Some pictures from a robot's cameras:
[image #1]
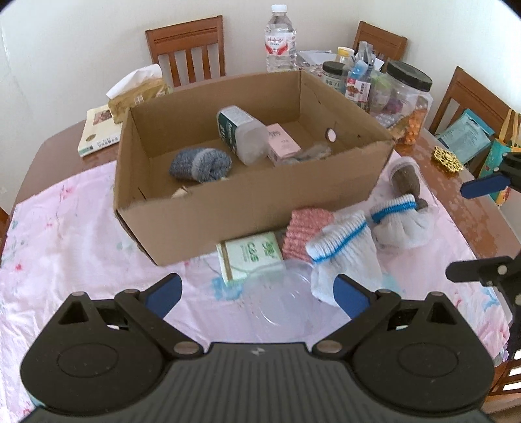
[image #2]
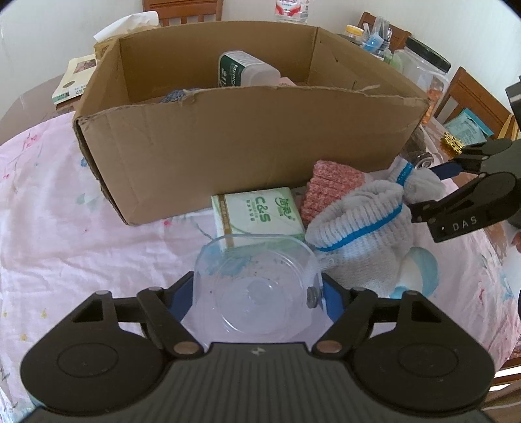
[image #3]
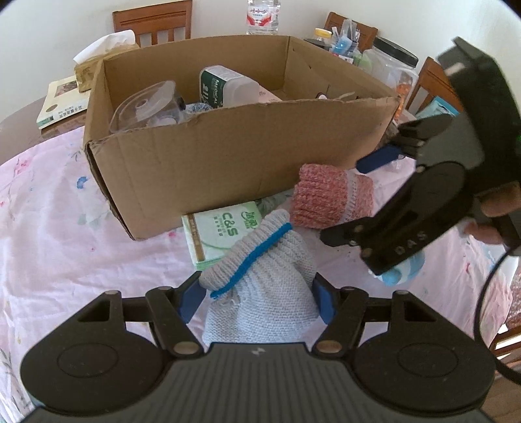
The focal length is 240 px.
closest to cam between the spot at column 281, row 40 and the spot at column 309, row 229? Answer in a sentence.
The spot at column 309, row 229 sits closer.
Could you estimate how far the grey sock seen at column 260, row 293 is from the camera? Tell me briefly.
About 12.1 centimetres from the camera.
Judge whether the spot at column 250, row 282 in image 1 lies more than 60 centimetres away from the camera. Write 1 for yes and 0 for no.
0
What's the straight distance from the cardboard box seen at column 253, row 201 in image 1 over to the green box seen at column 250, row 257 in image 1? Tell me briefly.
roughly 6.0 centimetres
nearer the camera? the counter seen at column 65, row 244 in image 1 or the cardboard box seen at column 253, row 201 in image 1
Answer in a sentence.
The cardboard box is closer.
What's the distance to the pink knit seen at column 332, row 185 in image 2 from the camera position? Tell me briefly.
Around 17.9 centimetres.
